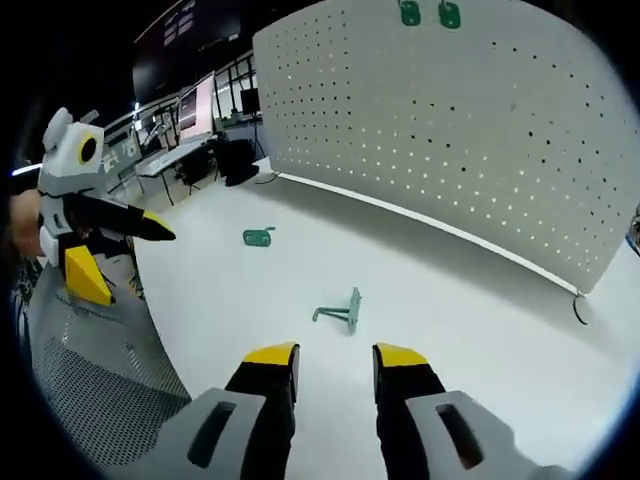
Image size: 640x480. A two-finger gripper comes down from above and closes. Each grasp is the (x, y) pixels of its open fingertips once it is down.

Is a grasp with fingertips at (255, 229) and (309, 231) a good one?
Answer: No

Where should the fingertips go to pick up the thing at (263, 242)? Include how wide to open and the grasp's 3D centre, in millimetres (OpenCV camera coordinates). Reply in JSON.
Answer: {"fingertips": [[240, 241], [277, 241]], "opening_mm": 61, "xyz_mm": [-106, -6, 290]}

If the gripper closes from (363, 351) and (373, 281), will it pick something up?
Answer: No

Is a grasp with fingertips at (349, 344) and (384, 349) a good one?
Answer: No

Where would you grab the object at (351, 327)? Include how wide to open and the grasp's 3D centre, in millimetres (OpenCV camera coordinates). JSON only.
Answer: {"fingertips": [[339, 309], [370, 313]], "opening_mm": 31, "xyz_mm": [21, 64, 198]}

